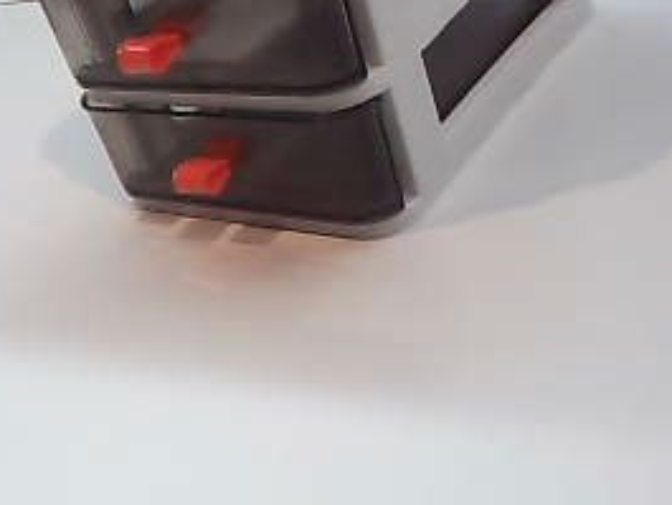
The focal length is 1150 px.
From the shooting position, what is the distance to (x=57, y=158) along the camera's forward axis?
50.7 cm

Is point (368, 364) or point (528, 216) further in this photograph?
point (528, 216)

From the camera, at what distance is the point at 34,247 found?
0.449 m

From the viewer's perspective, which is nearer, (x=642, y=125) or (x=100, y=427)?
(x=100, y=427)

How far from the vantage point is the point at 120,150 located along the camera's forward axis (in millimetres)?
432

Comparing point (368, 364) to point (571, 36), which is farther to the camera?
point (571, 36)

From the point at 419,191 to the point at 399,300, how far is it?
4.7 centimetres

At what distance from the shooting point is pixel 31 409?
0.365 meters

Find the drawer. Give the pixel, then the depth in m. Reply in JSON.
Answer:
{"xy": [267, 29], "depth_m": 0.359}

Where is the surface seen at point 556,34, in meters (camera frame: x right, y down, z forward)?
(0.085, -0.085, 0.468)

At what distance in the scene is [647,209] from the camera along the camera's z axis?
375mm

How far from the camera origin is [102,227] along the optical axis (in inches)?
17.65

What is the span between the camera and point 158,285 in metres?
0.406

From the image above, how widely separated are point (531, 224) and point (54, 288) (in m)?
0.172

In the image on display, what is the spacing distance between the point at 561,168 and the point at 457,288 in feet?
0.223

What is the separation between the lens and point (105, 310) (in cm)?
40.1

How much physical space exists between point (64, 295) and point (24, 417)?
65 mm

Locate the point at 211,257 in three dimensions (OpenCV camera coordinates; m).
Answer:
(-0.045, 0.002, 0.413)
